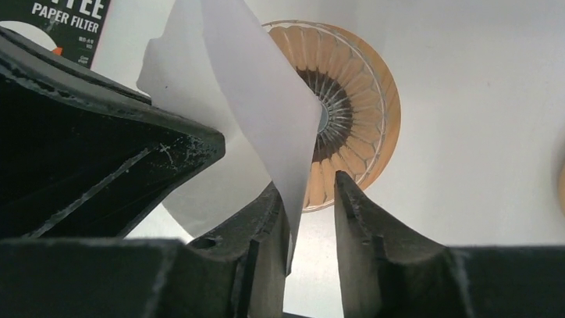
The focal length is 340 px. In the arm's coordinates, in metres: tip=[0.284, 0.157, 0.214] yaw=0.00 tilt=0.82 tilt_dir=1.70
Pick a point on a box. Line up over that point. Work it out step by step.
Box: at (45, 0)
Where the gripper would land: (328, 155)
Offset right in the image ≈ -0.271 m
Offset up in the image ≈ 0.130 m
Image right, in the arm's axes = (cos(yaw), sin(yaw)) = (cos(0.00), sin(0.00)) = (1.000, 0.000)
Image up, in the arm's axes = (-sin(yaw), cos(yaw)) = (0.000, 1.000)
Move = offset right × image right + offset up × image up = -0.271 × (1.000, 0.000) + 0.130 × (0.000, 1.000) = (-0.271, 0.130) m
Goal = tip + move = (0.284, 0.157) + (-0.271, 0.130) = (0.013, 0.287) m
Length of the move = √((-0.271)² + 0.130²) = 0.301 m
Lined up already (within 0.02 m)? 0.301 ≥ 0.02, so no
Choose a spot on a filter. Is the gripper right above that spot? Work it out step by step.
Filter: at (335, 61)
Where the gripper would land: (328, 155)
Offset right in the image ≈ 0.004 m
Offset up in the image ≈ 0.060 m
Image right, in the arm's axes = (cos(yaw), sin(yaw)) = (cos(0.00), sin(0.00)) = (1.000, 0.000)
Image up, in the arm's axes = (-sin(yaw), cos(yaw)) = (0.000, 1.000)
Move = offset right × image right + offset up × image up = 0.004 × (1.000, 0.000) + 0.060 × (0.000, 1.000) = (0.004, 0.060) m
Goal = tip + move = (0.284, 0.157) + (0.004, 0.060) = (0.288, 0.217) m
Length of the move = √(0.004² + 0.060²) = 0.060 m
Lined up (within 0.02 m)? 0.060 ≥ 0.02, so no
